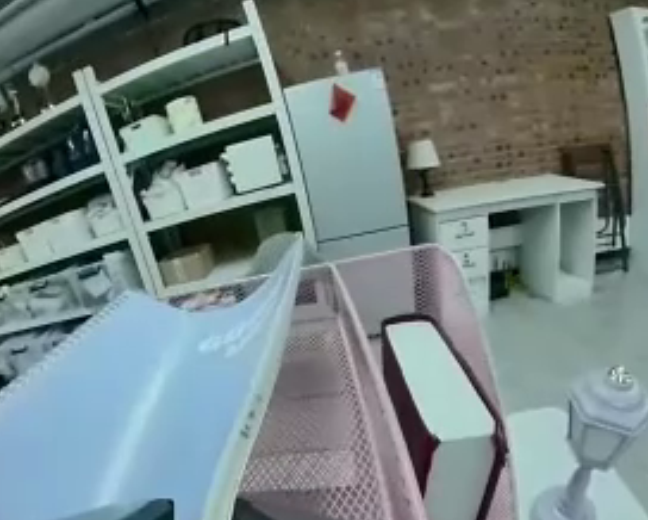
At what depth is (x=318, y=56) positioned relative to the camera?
2.386m

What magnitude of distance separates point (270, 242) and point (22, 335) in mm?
2071

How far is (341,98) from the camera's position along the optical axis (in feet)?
6.285

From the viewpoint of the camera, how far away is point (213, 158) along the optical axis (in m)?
2.357

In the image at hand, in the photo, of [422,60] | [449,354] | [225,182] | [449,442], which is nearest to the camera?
[449,442]

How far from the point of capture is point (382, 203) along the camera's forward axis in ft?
6.844

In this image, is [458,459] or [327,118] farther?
[327,118]

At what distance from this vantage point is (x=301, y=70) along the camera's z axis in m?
2.397

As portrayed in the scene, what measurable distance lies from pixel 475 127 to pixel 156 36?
7.477 feet

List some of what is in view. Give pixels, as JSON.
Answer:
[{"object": "notebook", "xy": [122, 411]}]

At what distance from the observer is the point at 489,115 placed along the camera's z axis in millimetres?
2604

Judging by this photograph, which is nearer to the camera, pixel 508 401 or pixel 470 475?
pixel 470 475

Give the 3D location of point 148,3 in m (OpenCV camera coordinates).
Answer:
(-1.054, -1.866, 2.121)

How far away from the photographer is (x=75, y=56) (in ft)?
7.059

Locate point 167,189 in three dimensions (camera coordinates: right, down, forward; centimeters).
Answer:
(-87.3, -43.6, 195.7)

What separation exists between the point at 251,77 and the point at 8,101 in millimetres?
1649

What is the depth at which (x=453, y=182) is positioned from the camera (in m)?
2.693

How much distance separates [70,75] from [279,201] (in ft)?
6.227
